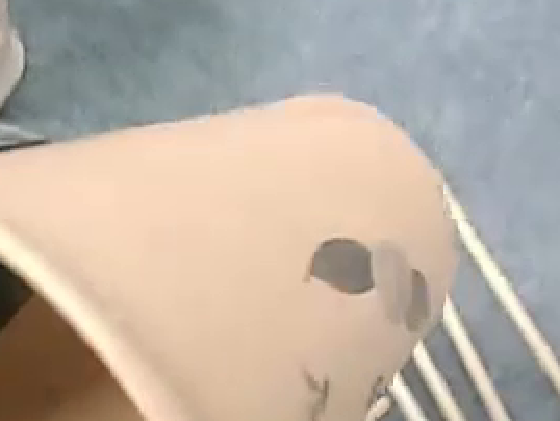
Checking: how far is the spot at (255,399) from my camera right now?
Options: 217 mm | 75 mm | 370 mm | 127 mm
127 mm
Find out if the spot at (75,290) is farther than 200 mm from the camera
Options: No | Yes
No
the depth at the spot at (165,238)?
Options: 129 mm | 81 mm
129 mm
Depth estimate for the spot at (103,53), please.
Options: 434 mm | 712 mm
434 mm
